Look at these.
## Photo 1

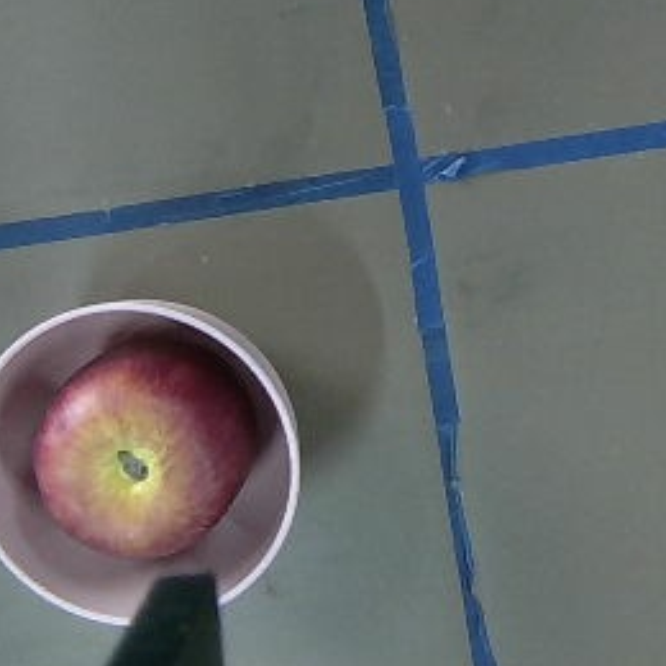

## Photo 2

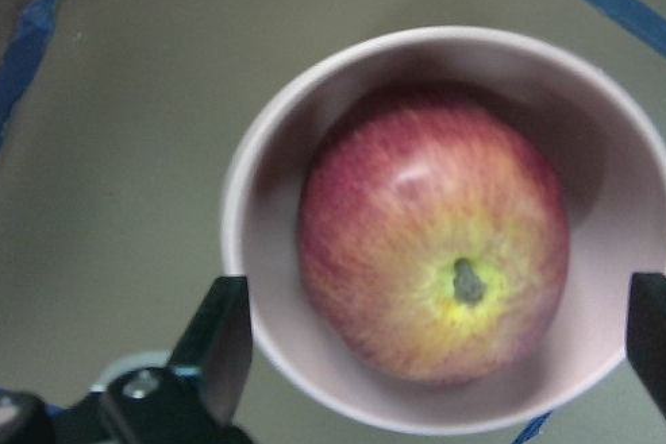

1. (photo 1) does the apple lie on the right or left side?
Left
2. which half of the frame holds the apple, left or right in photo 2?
Right
